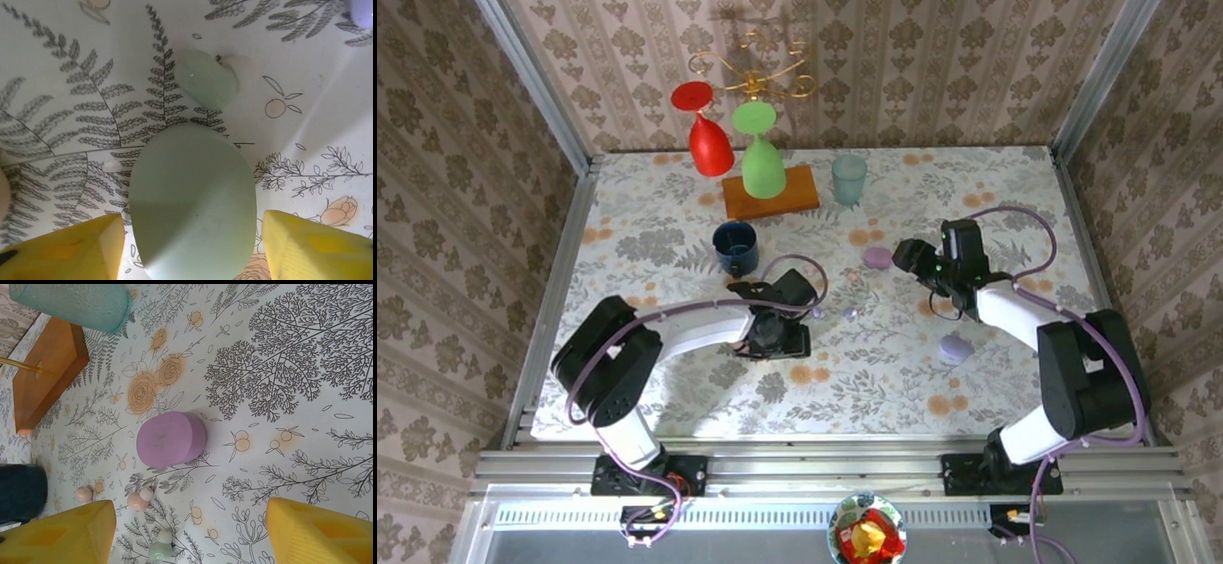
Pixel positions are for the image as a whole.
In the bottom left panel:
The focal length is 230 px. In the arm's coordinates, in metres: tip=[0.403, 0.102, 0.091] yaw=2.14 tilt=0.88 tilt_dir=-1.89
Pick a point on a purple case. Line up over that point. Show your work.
Purple case: pixel (171, 438)
Going straight down, the gripper lands at: (258, 493)
Offset right in the picture ≈ -0.053 m
Offset up in the picture ≈ 0.040 m
Picture right, in the arm's axes = (cos(yaw), sin(yaw)) = (cos(2.14), sin(2.14)) = (-0.539, 0.842)
Picture up, in the arm's axes = (-sin(yaw), cos(yaw)) = (-0.842, -0.539)
Move = offset right × picture right + offset up × picture up = -0.053 × (-0.539, 0.842) + 0.040 × (-0.842, -0.539) = (-0.005, -0.066) m
Target = tip + move = (0.403, 0.102) + (-0.005, -0.066) = (0.398, 0.036) m
Distance to move = √((-0.005)² + (-0.066)²) = 0.066 m
Lined up to begin with (within 0.02 m)? 0.066 ≥ 0.02, so no
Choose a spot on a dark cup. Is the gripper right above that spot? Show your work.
Dark cup: pixel (20, 491)
Going straight down, the gripper lands at: (258, 493)
Offset right in the picture ≈ -0.313 m
Offset up in the picture ≈ -0.009 m
Picture right, in the arm's axes = (cos(yaw), sin(yaw)) = (cos(2.14), sin(2.14)) = (-0.539, 0.842)
Picture up, in the arm's axes = (-sin(yaw), cos(yaw)) = (-0.842, -0.539)
Move = offset right × picture right + offset up × picture up = -0.313 × (-0.539, 0.842) + (-0.009) × (-0.842, -0.539) = (0.176, -0.259) m
Target = tip + move = (0.403, 0.102) + (0.176, -0.259) = (0.579, -0.157) m
Distance to move = √(0.176² + (-0.259)²) = 0.313 m
Lined up (within 0.02 m)? 0.313 ≥ 0.02, so no
